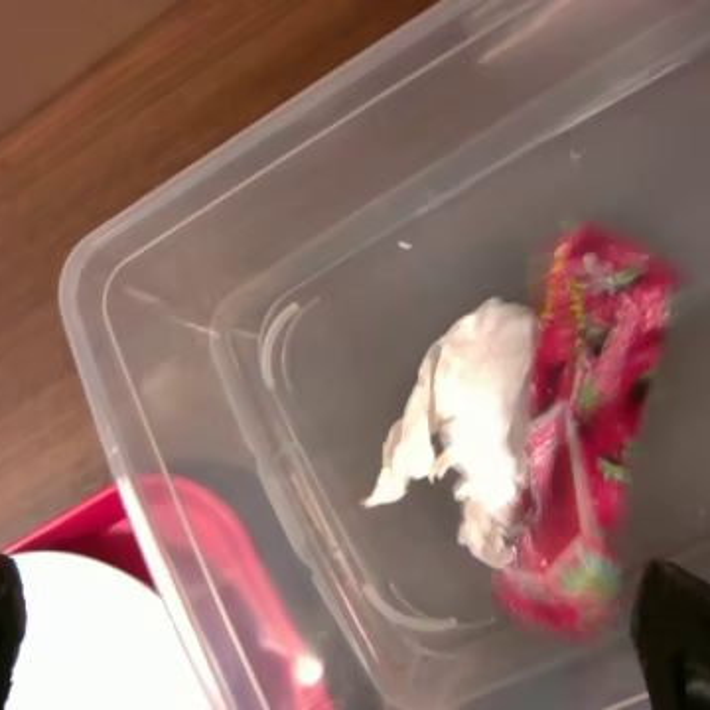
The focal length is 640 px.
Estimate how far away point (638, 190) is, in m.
0.251
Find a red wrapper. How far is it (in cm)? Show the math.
Location: (612, 284)
Endpoints: (545, 622), (620, 238)
Size in pixels = √((620 − 545)² + (622 − 238)²) = 391 px
True size ≈ 14.6 cm
Depth = focal length × true size ÷ size in pixels = 640 × 14.6 ÷ 391 = 23.9 cm
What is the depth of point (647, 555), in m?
0.235
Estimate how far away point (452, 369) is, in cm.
22.6
